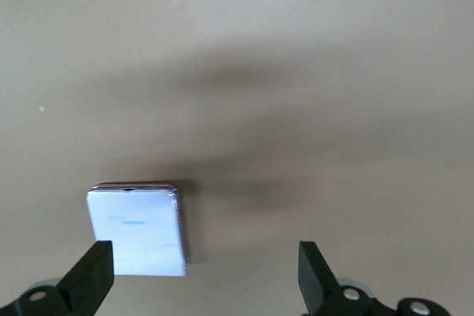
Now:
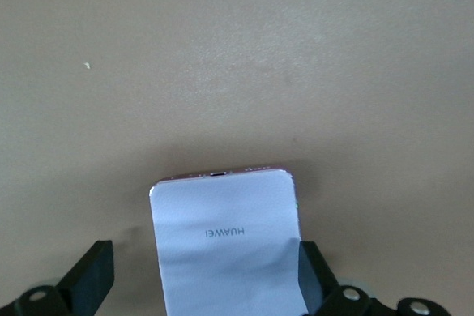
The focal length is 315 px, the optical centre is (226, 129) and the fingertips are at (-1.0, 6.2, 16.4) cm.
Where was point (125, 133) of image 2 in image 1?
[71, 155]
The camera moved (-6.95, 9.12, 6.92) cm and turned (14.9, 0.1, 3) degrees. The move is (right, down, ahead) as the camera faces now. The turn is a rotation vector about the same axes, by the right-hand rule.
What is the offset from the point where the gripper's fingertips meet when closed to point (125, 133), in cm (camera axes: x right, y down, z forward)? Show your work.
Same point in image 1: (71, 155)
Lens distortion: small
Without the rotation = (71, 155) rotated by (-14.9, -0.1, -3) degrees = (65, 250)
Parallax in y = 250 - 133 = 117 px
Pixels from centre = 250 - 129 = 121 px
Depth = (focal length * move down - pixels from centre * move ahead) / parallax = (315 * 9.12 - 121 * 6.92) / 117 = (2872.8 - 837.32) / 117 = 2035.48 / 117 = 17.4 cm
Right of the camera = (x - centre x) * depth / focal length = (125 - 226) * 17.4 / 315 = -5.6 cm
Down from the camera = (y - centre y) * depth / focal length = (133 - 129) * 17.4 / 315 = 0.2 cm
Offset = (right, down, depth) - fingertips = (-5.6, 0.2, 17.4) - (-1.0, 6.2, 16.4) = (-4.6, -6.0, 1.0) cm
Between the fingers? no
